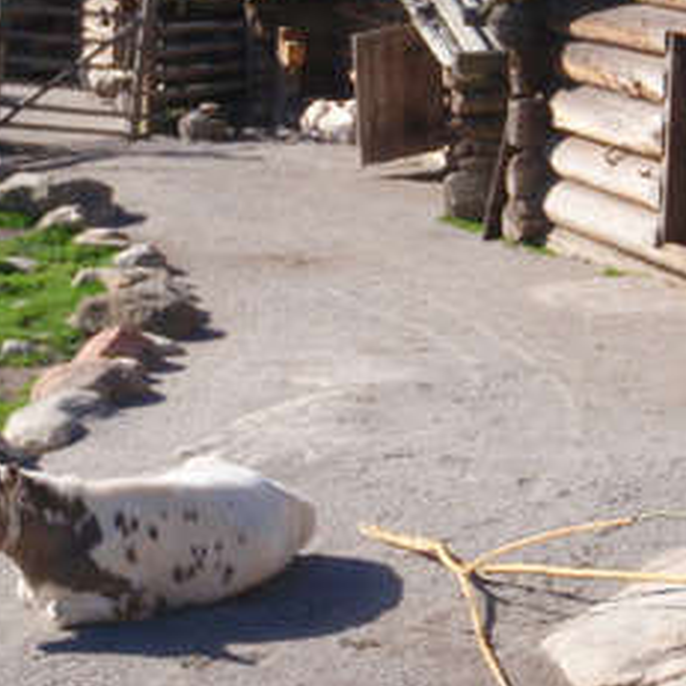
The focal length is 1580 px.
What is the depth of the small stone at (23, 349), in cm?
1042.6
